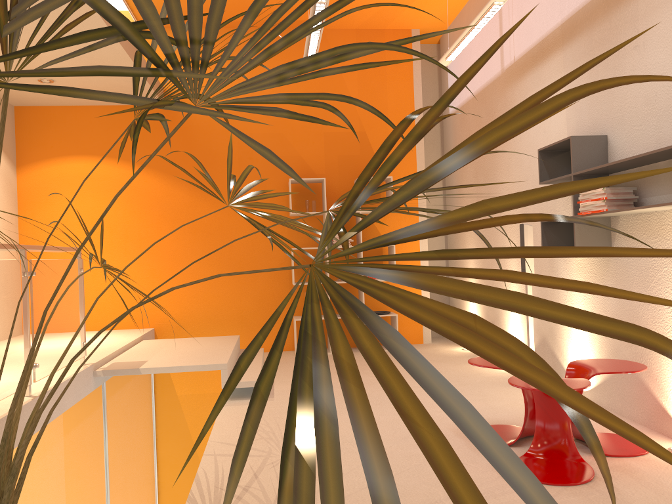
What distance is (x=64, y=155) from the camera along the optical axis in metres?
6.68

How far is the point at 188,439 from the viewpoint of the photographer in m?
6.79

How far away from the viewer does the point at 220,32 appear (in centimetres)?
688

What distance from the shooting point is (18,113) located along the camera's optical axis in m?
6.63

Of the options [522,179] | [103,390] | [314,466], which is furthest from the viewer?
[522,179]

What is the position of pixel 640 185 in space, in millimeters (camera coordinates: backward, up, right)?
(-3522, 403, 1841)

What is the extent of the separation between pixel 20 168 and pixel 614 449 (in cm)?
650

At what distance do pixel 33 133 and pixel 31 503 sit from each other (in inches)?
182

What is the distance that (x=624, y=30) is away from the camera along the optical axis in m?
3.62

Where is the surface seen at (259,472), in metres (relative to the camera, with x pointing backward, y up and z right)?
(-3.03, -1.15, -0.40)

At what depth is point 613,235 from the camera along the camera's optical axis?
12.5 ft

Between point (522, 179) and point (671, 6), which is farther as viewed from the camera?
point (522, 179)

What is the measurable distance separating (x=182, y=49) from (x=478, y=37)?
5602mm

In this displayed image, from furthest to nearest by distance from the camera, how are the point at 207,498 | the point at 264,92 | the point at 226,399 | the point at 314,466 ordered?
the point at 264,92, the point at 207,498, the point at 226,399, the point at 314,466

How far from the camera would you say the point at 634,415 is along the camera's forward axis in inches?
144

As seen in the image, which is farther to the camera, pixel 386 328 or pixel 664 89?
pixel 664 89

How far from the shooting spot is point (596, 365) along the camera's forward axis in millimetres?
3244

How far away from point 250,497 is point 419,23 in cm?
591

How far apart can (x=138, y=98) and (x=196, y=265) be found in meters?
5.85

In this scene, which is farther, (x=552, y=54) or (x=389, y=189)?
(x=552, y=54)

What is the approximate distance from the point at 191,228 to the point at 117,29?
5.97 m

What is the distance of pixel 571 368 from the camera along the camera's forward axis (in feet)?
11.0

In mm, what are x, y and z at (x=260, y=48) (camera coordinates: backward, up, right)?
(-1177, 411, -152)
